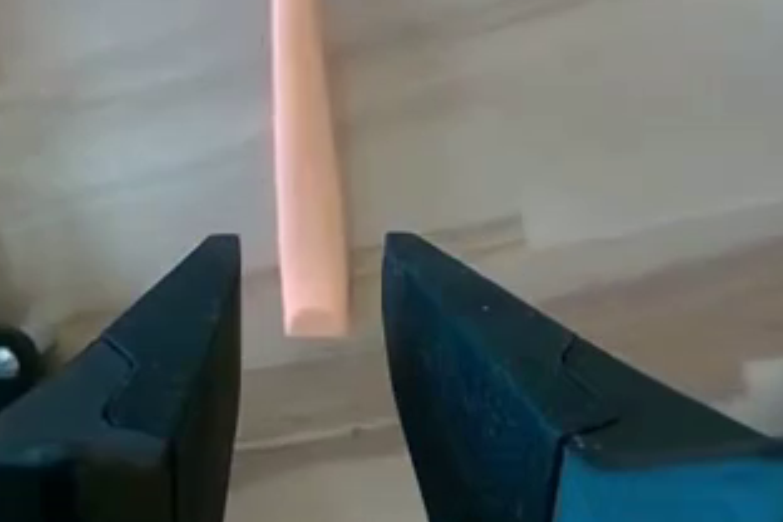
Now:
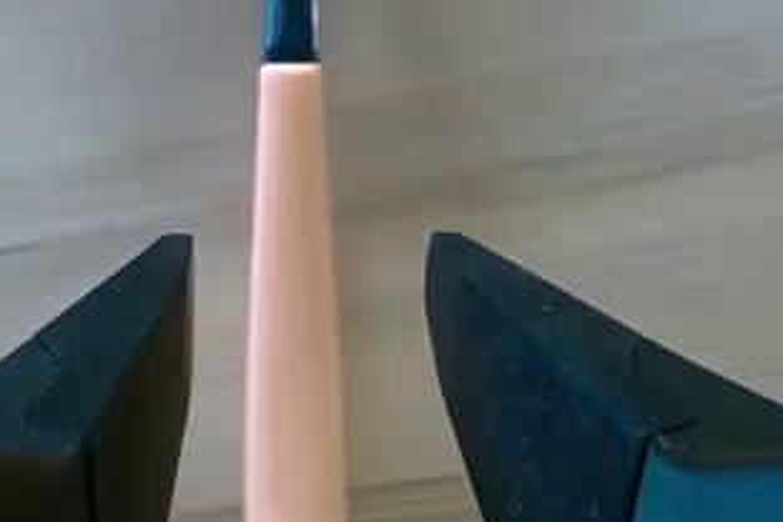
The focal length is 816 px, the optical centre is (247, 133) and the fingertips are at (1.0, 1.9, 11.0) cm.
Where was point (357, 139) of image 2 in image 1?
[345, 7]
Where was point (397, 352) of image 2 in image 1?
[376, 144]
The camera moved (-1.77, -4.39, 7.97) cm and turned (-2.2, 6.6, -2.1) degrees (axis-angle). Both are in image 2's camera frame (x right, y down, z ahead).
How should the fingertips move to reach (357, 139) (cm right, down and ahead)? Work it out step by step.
In image 1: (345, 7)
Lens distortion: small
Corrected for the turn = (345, 7) rotated by (2.2, -6.6, 2.1) degrees = (256, -22)
Parallax in y = -22 - 139 = -161 px
Pixels from centre = -22 - 133 = -155 px
Depth = (focal length × move down - pixels from centre × move ahead) / parallax = (816 × (-4.39) - (-155) × 7.97) / (-161) = (-3582.24 - (-1235.35)) / (-161) = -2346.89 / (-161) = 14.6 cm
Right of the camera = (x - centre x) × depth / focal length = (357 - 247) × 14.6 / 816 = 2.0 cm
Down from the camera = (y - centre y) × depth / focal length = (139 - 133) × 14.6 / 816 = 0.1 cm
Offset = (right, down, depth) - fingertips = (2.0, 0.1, 14.6) - (1.0, 1.9, 11.0) = (1.0, -1.8, 3.6) cm
Would the fingertips close on that exact spot? no
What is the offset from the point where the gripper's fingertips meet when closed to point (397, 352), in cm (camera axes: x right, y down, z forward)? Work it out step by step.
In image 1: (376, 144)
Lens distortion: small
Corrected for the turn = (376, 144) rotated by (2.2, -6.6, 2.1) degrees = (281, 116)
Parallax in y = 116 - 352 = -236 px
Pixels from centre = 116 - 133 = -17 px
Depth = (focal length × move down - pixels from centre × move ahead) / parallax = (816 × (-4.39) - (-17) × 7.97) / (-236) = (-3582.24 - (-135.49)) / (-236) = -3446.75 / (-236) = 14.6 cm
Right of the camera = (x - centre x) × depth / focal length = (397 - 247) × 14.6 / 816 = 2.7 cm
Down from the camera = (y - centre y) × depth / focal length = (352 - 133) × 14.6 / 816 = 3.9 cm
Offset = (right, down, depth) - fingertips = (2.7, 3.9, 14.6) - (1.0, 1.9, 11.0) = (1.7, 2.0, 3.6) cm
Would the fingertips close on that exact spot? no
